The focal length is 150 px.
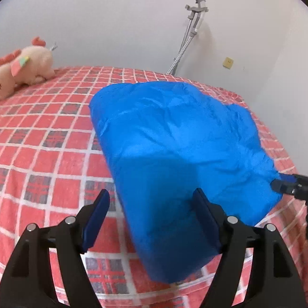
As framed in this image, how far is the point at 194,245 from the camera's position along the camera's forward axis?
0.094m

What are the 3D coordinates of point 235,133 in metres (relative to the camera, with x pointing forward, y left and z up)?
(0.182, -0.115, 0.029)

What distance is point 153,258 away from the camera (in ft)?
0.300

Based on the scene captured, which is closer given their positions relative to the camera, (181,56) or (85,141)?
(85,141)

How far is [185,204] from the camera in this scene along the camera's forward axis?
11.2 centimetres

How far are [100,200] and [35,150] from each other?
19.2 cm

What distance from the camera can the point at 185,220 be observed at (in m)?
0.104

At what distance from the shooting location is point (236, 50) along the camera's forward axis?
81.7cm

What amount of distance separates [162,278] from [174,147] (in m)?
0.126

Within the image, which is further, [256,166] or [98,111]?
[98,111]

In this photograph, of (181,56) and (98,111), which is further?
(181,56)

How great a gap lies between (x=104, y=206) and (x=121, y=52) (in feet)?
3.336

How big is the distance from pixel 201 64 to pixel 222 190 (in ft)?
3.681

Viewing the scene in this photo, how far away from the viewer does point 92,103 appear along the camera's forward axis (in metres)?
0.224

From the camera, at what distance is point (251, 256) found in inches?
5.96

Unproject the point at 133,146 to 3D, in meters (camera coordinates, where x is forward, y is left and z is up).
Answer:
(0.144, 0.020, 0.008)

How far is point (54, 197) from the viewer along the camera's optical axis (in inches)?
5.96
